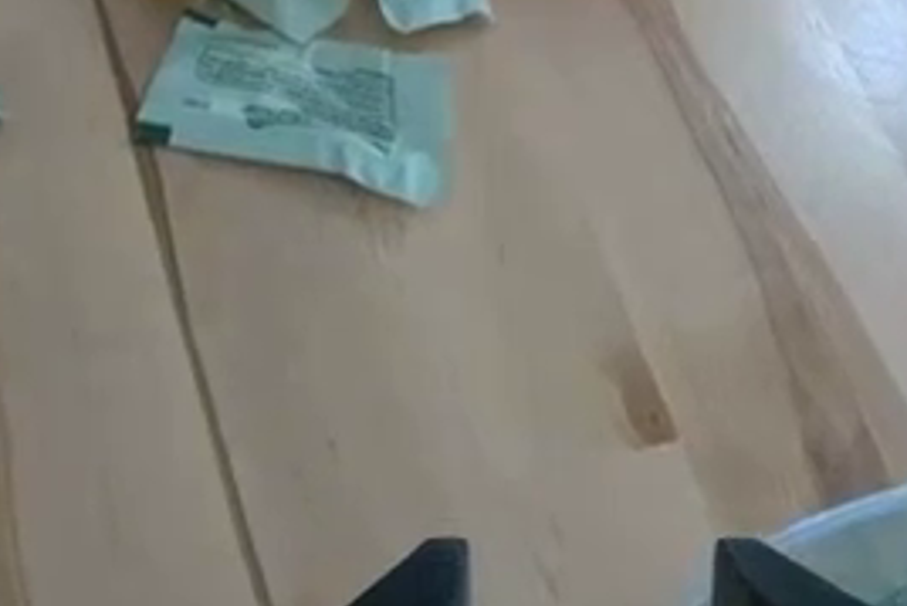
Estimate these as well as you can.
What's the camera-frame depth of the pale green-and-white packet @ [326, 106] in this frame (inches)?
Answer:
About 8.7 in
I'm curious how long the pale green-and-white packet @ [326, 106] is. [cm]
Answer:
About 5.8 cm
